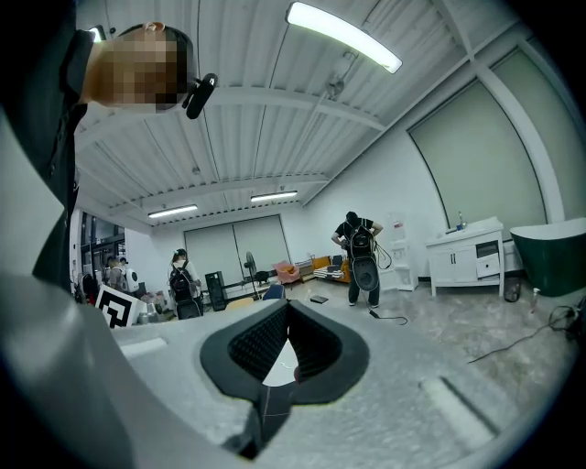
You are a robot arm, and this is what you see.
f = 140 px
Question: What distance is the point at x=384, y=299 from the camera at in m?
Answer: 1.85

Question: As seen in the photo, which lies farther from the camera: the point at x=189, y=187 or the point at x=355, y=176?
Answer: point at x=355, y=176

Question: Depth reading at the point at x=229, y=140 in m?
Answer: 1.72

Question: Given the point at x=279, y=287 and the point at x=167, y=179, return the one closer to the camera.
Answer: point at x=279, y=287

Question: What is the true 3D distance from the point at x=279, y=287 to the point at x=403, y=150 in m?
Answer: 3.01

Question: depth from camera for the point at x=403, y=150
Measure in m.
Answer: 1.83

